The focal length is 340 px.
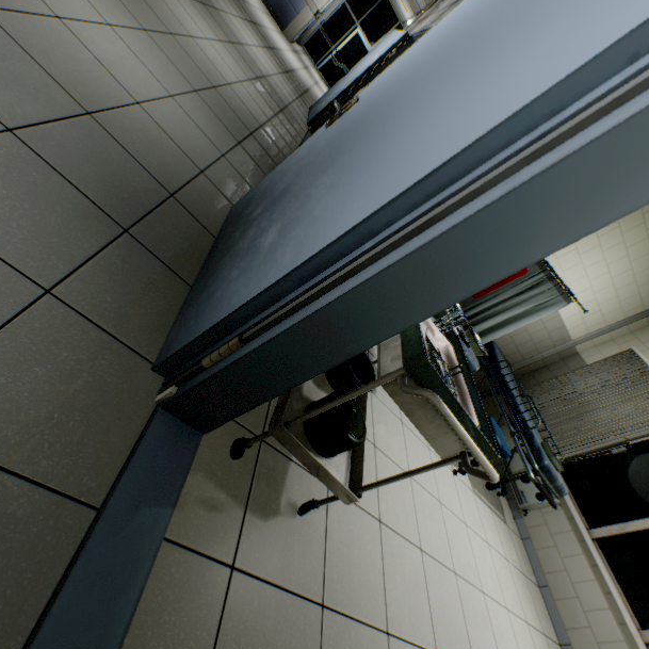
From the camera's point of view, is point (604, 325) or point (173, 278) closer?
point (173, 278)

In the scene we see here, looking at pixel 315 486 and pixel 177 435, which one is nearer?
pixel 177 435

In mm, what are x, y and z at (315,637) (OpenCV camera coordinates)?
(-32, 1200, 1326)

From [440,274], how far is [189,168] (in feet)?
6.52

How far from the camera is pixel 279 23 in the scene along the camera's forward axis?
9.78 meters

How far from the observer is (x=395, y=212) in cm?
86

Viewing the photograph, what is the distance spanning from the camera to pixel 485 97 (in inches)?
33.1

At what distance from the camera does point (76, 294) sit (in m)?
1.20

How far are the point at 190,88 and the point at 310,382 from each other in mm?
2694

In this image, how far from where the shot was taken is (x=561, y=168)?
2.22 ft

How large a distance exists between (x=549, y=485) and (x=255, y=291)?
13.1ft

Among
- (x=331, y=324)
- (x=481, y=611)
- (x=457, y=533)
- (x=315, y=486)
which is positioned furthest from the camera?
(x=457, y=533)

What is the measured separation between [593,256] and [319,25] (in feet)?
42.3

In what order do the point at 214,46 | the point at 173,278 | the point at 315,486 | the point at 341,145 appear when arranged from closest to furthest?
the point at 341,145 → the point at 173,278 → the point at 315,486 → the point at 214,46

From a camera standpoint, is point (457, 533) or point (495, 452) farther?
point (457, 533)

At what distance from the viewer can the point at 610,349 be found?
207 inches

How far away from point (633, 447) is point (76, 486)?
6.00 metres

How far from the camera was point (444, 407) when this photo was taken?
0.95 meters

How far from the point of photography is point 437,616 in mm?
2056

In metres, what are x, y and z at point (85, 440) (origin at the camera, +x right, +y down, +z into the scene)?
(-0.70, 0.34, 1.02)

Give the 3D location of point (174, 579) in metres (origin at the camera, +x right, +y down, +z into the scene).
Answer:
(-0.45, 0.76, 1.03)

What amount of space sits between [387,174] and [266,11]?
12001mm

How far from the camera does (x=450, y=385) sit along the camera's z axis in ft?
4.39
